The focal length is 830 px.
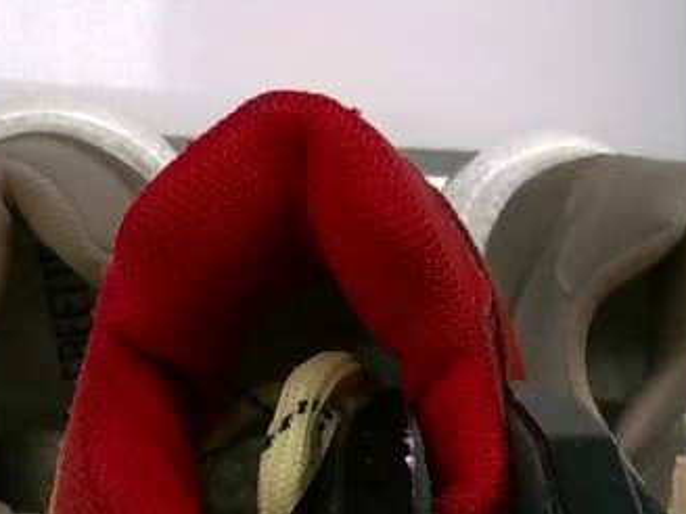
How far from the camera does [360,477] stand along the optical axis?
0.238 feet

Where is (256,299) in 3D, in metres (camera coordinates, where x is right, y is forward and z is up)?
(-0.010, 0.096, -0.005)

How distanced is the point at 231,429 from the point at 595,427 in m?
0.045

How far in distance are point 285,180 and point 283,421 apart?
0.025 m

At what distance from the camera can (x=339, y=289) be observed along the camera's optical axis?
95 mm

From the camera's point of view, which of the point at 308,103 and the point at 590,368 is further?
the point at 590,368

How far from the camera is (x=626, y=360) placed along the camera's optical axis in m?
0.231

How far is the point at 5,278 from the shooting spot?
0.583 feet

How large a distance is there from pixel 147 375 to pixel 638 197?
0.160 meters

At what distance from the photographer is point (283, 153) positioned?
0.088 metres

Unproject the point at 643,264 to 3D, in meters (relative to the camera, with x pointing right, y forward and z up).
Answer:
(0.081, 0.220, -0.002)

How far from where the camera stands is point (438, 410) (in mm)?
81

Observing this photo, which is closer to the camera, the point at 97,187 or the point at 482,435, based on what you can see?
the point at 482,435

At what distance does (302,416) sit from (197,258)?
2.1 cm

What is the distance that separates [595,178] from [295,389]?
157 mm

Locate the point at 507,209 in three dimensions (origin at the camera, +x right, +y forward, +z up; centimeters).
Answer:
(4.6, 23.0, 1.3)

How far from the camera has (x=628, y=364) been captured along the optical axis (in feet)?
0.758

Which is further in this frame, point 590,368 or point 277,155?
point 590,368

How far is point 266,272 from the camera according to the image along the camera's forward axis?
0.094 metres

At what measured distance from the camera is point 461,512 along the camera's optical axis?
0.236 ft

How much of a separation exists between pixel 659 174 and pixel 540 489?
16.7 cm
